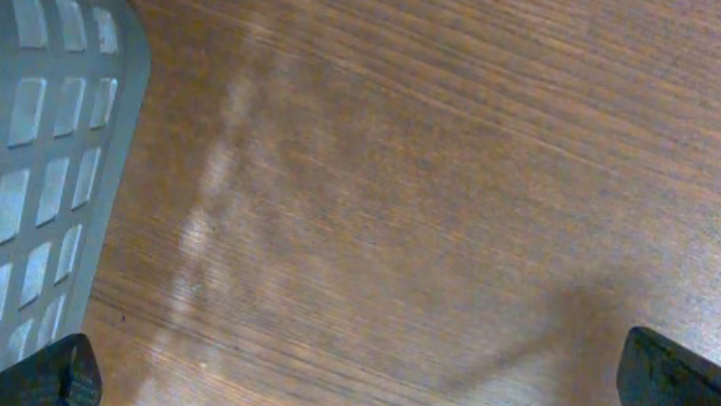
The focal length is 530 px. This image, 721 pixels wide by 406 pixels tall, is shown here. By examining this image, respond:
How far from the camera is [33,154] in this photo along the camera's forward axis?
0.18m

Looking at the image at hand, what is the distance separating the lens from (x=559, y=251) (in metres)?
0.25

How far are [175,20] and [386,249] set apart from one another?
0.15 m

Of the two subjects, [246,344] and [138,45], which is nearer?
[138,45]

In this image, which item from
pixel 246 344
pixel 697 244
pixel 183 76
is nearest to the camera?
pixel 697 244

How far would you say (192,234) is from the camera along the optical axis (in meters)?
0.28

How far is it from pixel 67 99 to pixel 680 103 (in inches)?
9.84

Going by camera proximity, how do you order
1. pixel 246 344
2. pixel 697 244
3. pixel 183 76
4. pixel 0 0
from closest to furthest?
pixel 0 0 < pixel 697 244 < pixel 183 76 < pixel 246 344

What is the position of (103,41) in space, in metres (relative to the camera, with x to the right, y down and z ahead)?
(-0.103, -0.065, 0.210)

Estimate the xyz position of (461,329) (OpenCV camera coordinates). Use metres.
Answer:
(0.050, 0.063, 0.268)

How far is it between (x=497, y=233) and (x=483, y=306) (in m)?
0.04

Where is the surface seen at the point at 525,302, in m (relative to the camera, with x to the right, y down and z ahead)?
(0.080, 0.048, 0.259)

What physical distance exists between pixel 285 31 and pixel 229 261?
121 mm

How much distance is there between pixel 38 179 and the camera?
193 mm

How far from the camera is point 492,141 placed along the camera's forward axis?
245mm

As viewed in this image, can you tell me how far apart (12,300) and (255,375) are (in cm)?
13.1

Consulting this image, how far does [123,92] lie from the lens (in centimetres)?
24.0

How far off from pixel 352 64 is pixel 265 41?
4.4 centimetres

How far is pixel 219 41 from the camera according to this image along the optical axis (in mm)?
258

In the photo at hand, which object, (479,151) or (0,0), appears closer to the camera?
(0,0)

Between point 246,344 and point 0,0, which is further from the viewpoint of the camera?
point 246,344

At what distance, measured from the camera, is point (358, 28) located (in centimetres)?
24.5

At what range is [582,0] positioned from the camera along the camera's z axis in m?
0.23
